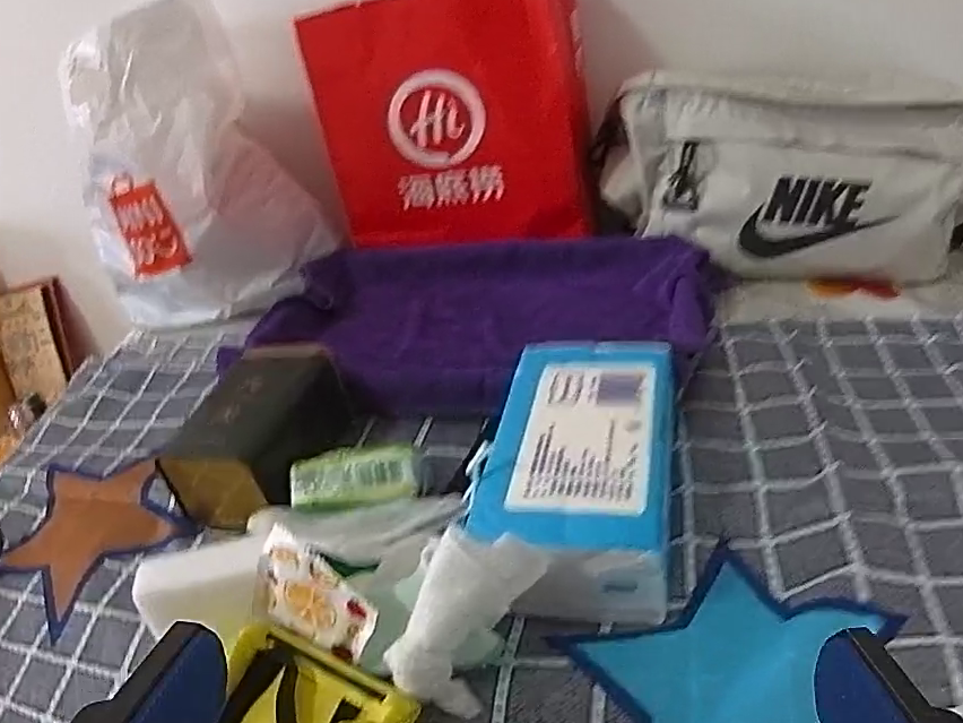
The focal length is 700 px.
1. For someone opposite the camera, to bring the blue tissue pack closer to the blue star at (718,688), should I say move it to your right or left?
Left
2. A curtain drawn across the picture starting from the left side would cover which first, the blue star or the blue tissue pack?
The blue tissue pack
